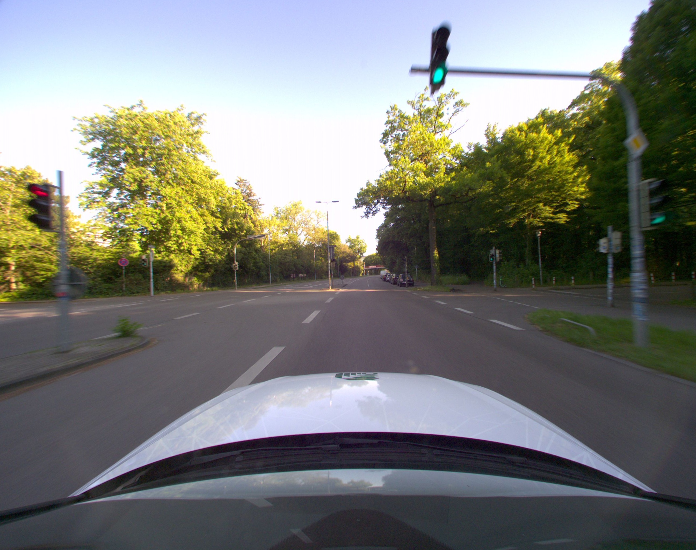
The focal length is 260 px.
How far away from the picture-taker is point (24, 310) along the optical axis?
1383 cm

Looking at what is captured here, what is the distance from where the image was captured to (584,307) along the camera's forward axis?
1055 centimetres

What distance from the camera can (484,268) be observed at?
1439 inches

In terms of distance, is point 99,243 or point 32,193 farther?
point 99,243

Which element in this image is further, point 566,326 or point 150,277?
point 150,277

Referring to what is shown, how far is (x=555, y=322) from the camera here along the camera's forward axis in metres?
7.22

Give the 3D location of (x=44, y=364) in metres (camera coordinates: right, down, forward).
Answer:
(-5.07, 1.48, 4.29)

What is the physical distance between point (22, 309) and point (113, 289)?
584 cm

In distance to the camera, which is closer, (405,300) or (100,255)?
(405,300)

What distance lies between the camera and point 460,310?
10470 mm

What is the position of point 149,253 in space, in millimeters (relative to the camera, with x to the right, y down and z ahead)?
(-17722, -1718, 22658)

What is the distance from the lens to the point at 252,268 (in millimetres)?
39076

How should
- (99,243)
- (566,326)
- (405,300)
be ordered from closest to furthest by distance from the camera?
(566,326) → (405,300) → (99,243)

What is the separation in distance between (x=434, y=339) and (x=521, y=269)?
20416 millimetres

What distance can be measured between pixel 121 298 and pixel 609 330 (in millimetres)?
26897

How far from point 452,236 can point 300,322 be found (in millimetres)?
42623

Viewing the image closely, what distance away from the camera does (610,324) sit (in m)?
6.70

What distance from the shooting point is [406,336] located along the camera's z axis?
629 centimetres

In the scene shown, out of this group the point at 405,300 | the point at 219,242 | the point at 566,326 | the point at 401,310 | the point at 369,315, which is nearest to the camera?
the point at 566,326

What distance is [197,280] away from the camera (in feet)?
89.8

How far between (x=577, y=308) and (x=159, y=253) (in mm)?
29429

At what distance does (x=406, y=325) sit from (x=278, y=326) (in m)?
3.83

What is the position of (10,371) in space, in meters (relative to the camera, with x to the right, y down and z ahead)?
(-5.30, 1.49, 4.03)
